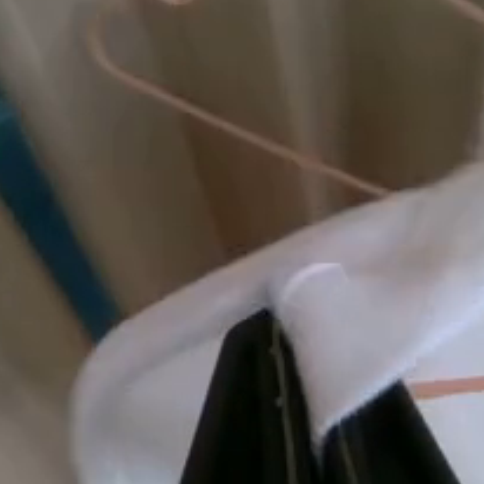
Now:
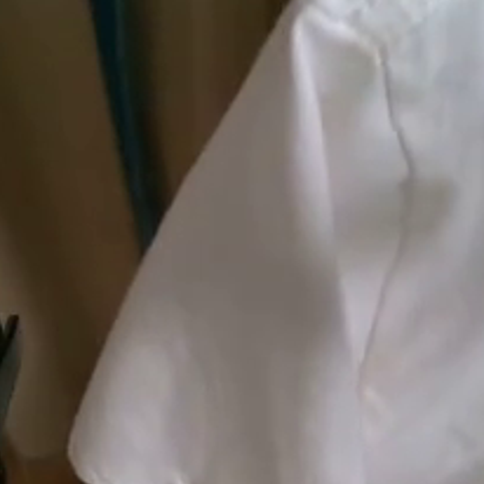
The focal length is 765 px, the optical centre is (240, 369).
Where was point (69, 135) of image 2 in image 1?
[45, 326]
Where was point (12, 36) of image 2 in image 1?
out of view
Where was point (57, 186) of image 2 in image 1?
[50, 368]
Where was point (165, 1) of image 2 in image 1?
[94, 204]
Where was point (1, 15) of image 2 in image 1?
out of view
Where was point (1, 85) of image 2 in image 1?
out of view
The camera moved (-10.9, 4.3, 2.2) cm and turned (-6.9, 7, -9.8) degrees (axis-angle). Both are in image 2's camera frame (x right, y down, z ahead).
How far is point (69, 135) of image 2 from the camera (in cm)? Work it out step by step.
In image 1: (45, 326)
Lens distortion: small
Corrected for the turn = (45, 326) rotated by (6.9, -7, 9.8) degrees = (-43, 186)
Parallax in x = -43 - 69 = -112 px
Pixels from centre = -43 - 240 = -283 px
Depth = (focal length × move right - pixels from centre × move ahead) / parallax = (765 × (-10.9) - (-283) × 2.2) / (-112) = (-8338.5 - (-622.6)) / (-112) = -7715.9 / (-112) = 68.9 cm
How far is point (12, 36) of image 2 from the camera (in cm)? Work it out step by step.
In image 1: out of view, so can't triangulate
Depth by eye ≈ 58.6 cm
